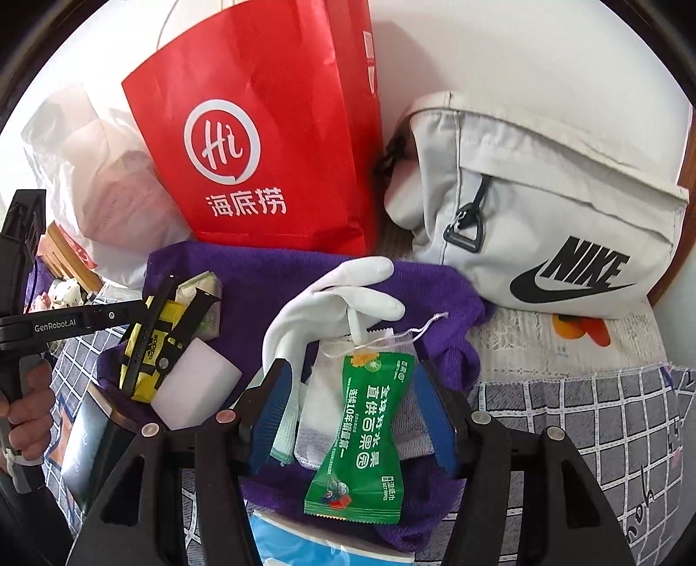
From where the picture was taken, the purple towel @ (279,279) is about 27 centimeters away.
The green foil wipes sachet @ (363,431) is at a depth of 15 centimeters.
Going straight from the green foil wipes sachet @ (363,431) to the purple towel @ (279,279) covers 18 centimeters.
